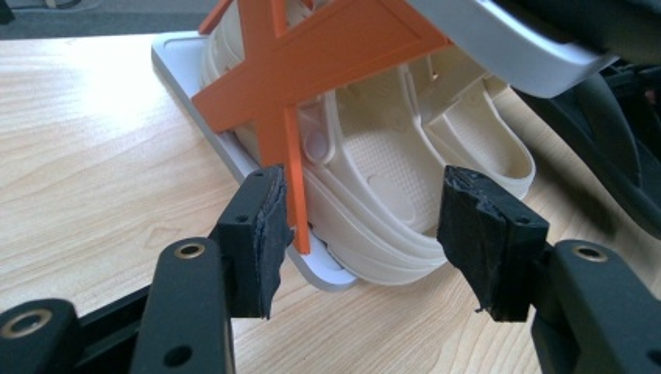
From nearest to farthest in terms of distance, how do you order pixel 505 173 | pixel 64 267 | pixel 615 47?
pixel 615 47 < pixel 64 267 < pixel 505 173

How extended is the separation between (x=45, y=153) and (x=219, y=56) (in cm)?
12.4

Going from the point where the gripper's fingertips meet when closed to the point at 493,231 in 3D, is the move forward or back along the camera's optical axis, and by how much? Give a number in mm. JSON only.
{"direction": "back", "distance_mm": 36}

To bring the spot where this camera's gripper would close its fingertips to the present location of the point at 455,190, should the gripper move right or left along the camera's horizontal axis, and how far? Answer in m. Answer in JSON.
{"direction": "right", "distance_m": 0.025}

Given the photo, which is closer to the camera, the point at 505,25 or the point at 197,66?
the point at 505,25

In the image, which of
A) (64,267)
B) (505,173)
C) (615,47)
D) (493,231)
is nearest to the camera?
(493,231)

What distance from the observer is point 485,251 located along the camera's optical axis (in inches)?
3.14

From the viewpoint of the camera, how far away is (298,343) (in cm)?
18.8

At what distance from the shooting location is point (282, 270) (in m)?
0.21

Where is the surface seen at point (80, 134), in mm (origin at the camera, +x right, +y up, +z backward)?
(-162, 34, -217)

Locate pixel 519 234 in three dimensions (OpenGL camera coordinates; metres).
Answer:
(0.040, -0.010, -0.072)

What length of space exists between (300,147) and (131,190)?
10.7cm

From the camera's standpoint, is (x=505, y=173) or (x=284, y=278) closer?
(x=284, y=278)

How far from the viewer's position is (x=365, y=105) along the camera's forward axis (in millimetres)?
260

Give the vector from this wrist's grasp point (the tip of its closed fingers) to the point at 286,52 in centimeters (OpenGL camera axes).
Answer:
(-3.0, 7.0, -4.3)

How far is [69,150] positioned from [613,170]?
447 mm

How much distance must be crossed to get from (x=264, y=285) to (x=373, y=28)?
0.10 metres

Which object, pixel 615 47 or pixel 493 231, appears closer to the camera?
pixel 493 231

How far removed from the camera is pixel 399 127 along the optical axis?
0.787 ft

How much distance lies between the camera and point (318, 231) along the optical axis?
0.21m

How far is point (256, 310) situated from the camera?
7.9 cm

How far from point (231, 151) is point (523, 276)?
0.662 feet

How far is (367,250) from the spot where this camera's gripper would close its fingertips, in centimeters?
8.5

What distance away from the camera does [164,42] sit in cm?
28.3

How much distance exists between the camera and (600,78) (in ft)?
1.11

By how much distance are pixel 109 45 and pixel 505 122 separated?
450mm

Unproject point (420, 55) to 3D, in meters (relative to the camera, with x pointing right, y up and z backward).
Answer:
(0.030, 0.044, -0.112)
